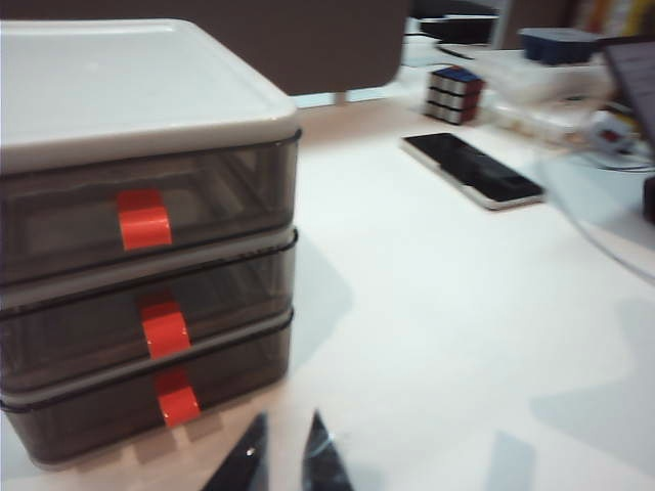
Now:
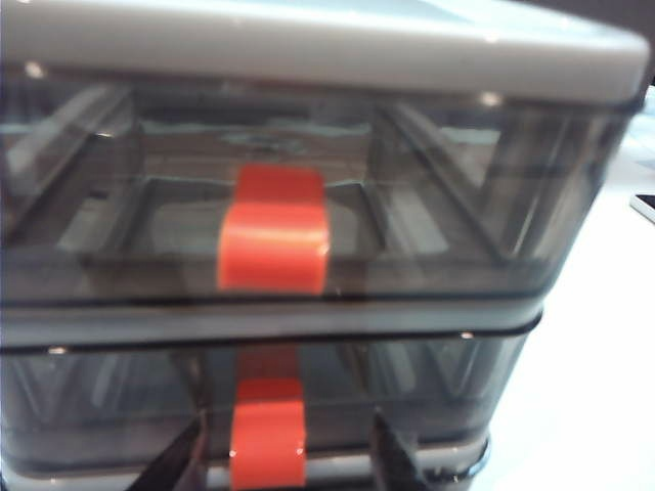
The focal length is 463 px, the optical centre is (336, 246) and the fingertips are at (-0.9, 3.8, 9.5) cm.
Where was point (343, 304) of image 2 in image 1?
[190, 249]
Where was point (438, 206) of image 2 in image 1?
[235, 185]
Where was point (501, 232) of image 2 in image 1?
[265, 197]
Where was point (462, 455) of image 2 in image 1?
[280, 320]
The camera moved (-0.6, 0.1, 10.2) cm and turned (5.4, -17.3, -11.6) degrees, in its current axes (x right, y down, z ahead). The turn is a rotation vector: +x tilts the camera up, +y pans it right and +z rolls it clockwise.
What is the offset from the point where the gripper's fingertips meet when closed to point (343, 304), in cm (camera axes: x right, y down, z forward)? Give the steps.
In image 1: (190, 249)
Lens distortion: small, but the shift is too small to rely on once the turn is undone
Depth by eye ≈ 9.2 cm
Right of the camera = (x − centre x) × depth ÷ focal length = (343 − 336) × 9.2 ÷ 463 = 0.1 cm
Down from the camera = (y − centre y) × depth ÷ focal length = (304 − 246) × 9.2 ÷ 463 = 1.2 cm
From the fingertips = (right, down, depth) − fingertips = (0.1, 1.2, 9.2) − (-0.9, 3.8, 9.5) = (1.0, -2.6, -0.3) cm
Between the fingers? no
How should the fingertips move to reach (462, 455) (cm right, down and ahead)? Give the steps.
In image 1: (280, 320)
Lens distortion: small
Without the rotation = (280, 320) rotated by (-5.4, 17.3, 11.6) degrees = (402, 367)
Parallax in y = 367 − 455 = -88 px
Pixels from centre = 367 − 246 = 121 px
Depth = (focal length × move down − pixels from centre × move ahead) ÷ parallax = (463 × 0.1 − 121 × 10.2) ÷ (-88) = (46.3 − 1234.2) ÷ (-88) = -1187.9 ÷ (-88) = 13.5 cm
Right of the camera = (x − centre x) × depth ÷ focal length = (462 − 336) × 13.5 ÷ 463 = 3.7 cm
Down from the camera = (y − centre y) × depth ÷ focal length = (455 − 246) × 13.5 ÷ 463 = 6.1 cm
From the fingertips = (right, down, depth) − fingertips = (3.7, 6.1, 13.5) − (-0.9, 3.8, 9.5) = (4.6, 2.3, 4.0) cm
Between the fingers? no
